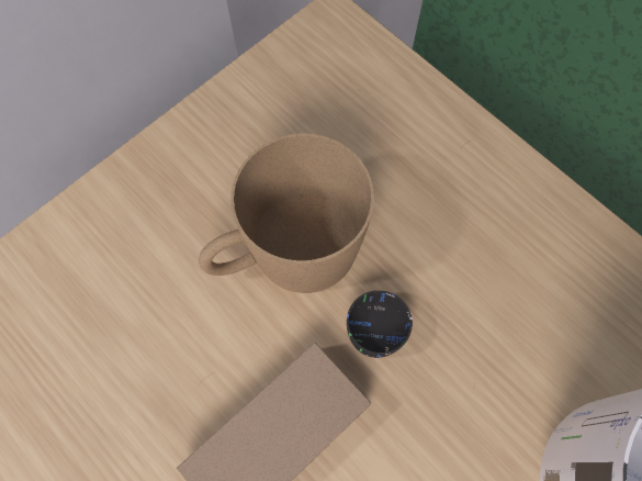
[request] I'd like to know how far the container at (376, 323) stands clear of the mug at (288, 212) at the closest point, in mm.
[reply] 22 millimeters.
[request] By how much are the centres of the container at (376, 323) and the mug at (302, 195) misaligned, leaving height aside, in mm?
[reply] 93 millimeters.
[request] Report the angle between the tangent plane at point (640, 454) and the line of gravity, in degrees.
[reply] 90°.
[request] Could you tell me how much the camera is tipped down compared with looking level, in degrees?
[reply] 69°.
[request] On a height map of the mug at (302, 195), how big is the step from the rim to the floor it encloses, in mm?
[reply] 83 millimeters.
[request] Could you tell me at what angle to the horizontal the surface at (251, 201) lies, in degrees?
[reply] 86°.
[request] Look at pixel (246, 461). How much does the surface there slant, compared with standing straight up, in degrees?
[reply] 90°.
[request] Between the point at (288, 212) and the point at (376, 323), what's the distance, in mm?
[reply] 119 millimeters.
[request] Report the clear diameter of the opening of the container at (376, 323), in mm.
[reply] 47 millimeters.
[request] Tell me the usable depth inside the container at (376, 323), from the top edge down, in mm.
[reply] 20 millimeters.
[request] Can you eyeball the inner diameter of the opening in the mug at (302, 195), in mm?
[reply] 95 millimeters.
